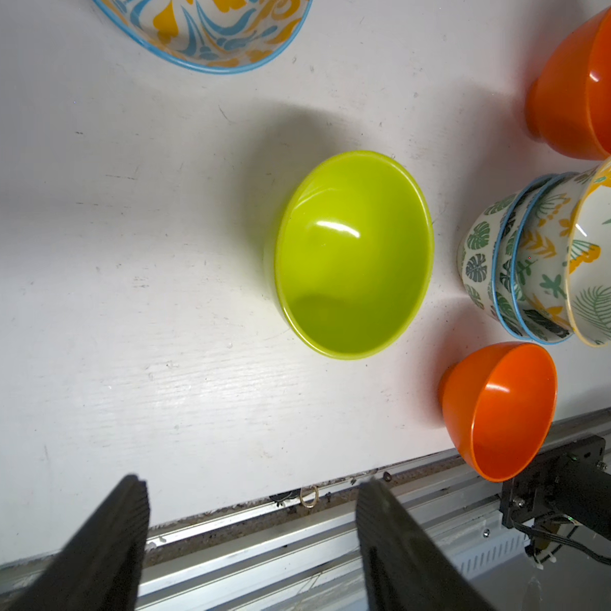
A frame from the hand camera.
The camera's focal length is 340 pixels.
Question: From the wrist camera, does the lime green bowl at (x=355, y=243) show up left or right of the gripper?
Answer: right

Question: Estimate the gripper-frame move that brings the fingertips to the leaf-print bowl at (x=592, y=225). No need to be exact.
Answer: 10 in to the right / 1 in up / 8 in forward

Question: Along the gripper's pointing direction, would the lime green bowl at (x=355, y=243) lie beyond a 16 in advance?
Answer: nope

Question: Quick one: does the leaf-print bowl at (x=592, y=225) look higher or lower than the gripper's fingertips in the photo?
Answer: higher

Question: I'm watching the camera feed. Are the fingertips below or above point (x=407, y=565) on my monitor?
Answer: above

